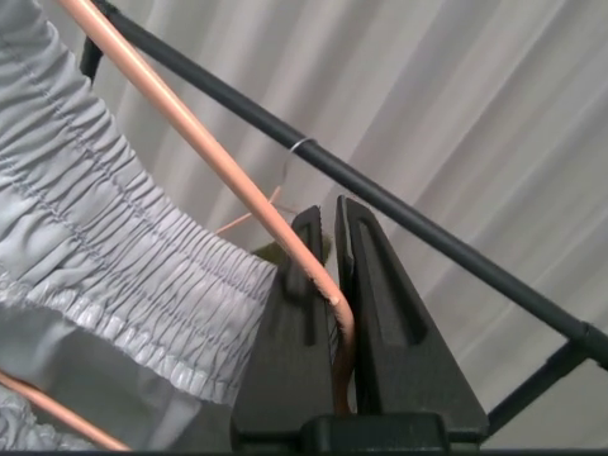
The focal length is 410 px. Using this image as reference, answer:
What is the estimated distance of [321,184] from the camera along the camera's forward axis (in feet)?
3.675

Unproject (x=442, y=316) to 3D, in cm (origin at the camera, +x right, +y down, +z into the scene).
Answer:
(38.4, 24.3, 114.4)

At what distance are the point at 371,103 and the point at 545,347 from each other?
790 mm

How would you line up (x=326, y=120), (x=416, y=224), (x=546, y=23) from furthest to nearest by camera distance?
(x=326, y=120) > (x=546, y=23) > (x=416, y=224)

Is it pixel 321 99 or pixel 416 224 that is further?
pixel 321 99

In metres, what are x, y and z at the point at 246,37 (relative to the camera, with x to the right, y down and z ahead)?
(-0.152, -0.505, 1.074)

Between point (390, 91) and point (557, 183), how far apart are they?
0.434 meters

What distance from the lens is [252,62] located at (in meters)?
1.094

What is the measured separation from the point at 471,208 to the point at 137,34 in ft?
2.679

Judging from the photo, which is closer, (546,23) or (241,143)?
(546,23)

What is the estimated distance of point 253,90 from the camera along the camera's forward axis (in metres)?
1.115

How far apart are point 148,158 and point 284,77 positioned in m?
0.531

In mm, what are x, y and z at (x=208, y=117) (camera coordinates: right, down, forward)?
(-277, -323, 1181)

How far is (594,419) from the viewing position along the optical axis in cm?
110.6

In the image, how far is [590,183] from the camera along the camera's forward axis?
0.914 metres

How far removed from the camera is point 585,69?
0.866 m

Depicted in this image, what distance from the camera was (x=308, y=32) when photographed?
1.022 meters

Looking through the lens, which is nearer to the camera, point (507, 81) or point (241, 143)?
point (507, 81)

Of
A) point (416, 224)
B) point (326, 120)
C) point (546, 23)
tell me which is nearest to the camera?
point (416, 224)

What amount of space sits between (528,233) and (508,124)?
264 mm

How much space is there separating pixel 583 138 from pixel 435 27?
40.6 cm

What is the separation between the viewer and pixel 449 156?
984 mm

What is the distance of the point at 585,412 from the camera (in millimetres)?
1103
